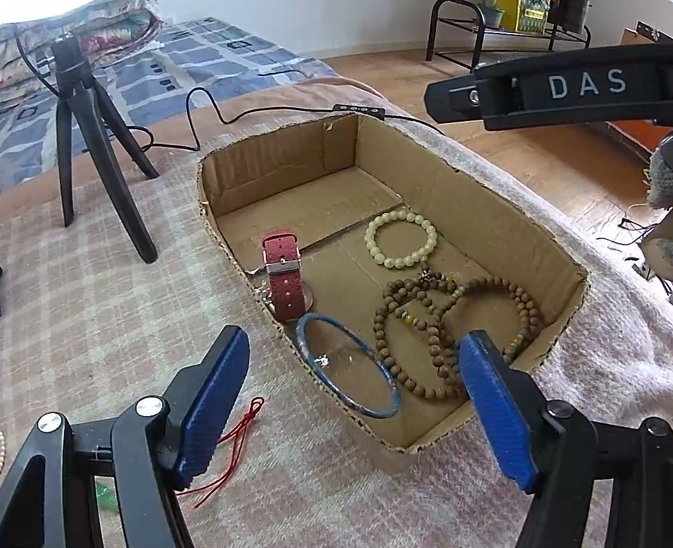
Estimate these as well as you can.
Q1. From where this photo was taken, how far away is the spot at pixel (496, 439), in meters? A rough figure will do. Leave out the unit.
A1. 0.08

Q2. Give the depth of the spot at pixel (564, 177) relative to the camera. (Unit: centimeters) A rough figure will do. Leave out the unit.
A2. 98

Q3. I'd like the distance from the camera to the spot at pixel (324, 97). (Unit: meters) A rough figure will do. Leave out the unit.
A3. 0.50

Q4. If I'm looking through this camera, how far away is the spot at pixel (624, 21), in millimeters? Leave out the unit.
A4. 1530

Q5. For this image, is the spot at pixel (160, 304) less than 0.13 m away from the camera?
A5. No.

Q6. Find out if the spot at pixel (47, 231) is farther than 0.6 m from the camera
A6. No.

